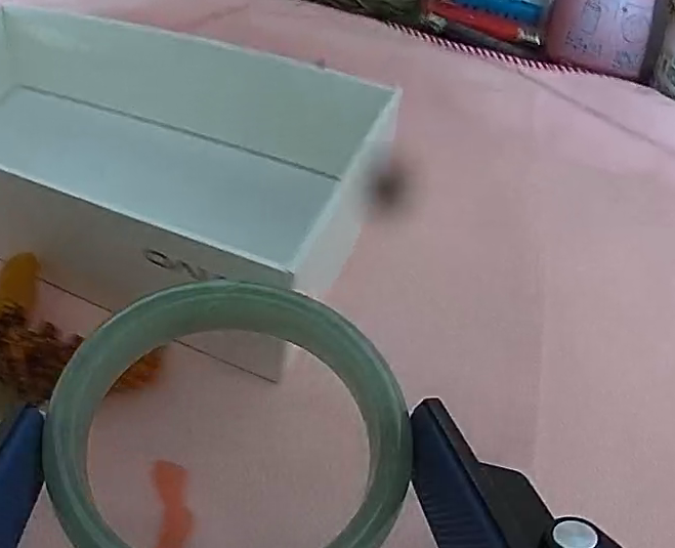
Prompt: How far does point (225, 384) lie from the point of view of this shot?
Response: About 17.4 centimetres

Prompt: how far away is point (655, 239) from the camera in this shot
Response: About 23.7 centimetres

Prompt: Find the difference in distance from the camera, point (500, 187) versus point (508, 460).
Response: About 8.1 centimetres

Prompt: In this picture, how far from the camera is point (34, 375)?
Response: About 14.9 centimetres

